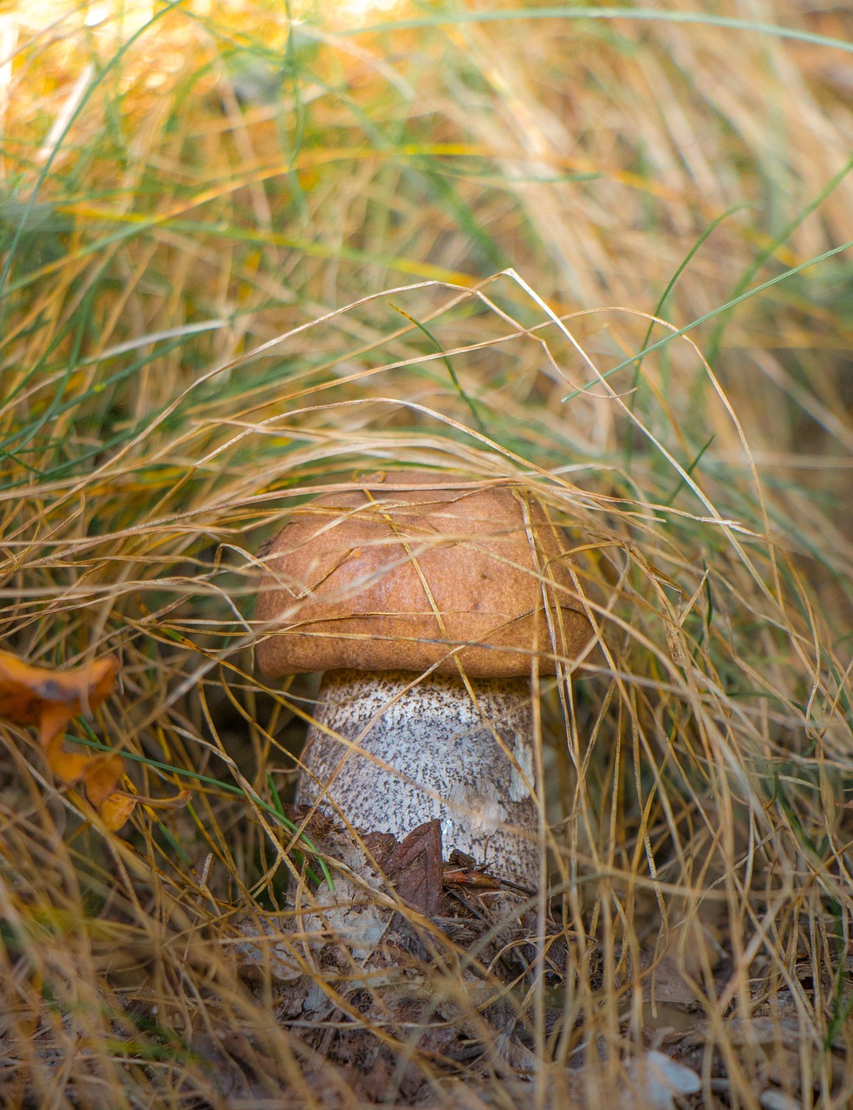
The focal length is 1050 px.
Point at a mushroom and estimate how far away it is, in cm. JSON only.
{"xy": [424, 654], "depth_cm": 24.5}
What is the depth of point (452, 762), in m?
0.26
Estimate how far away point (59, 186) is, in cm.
32.4
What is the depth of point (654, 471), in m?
0.34
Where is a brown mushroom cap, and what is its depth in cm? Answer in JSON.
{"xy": [417, 581], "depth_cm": 24.6}
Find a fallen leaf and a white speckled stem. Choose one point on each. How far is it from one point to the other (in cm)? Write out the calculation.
Fallen leaf: pixel (419, 868), depth ≈ 24.6 cm
White speckled stem: pixel (429, 764), depth ≈ 25.9 cm
Offset in the image plane ≈ 2.2 cm
Depth offset = 25.9 − 24.6 = 1.3 cm
Distance = √(offset in the image plane² + depth offset²) = √(2.2² + 1.3²) = 2.6 cm
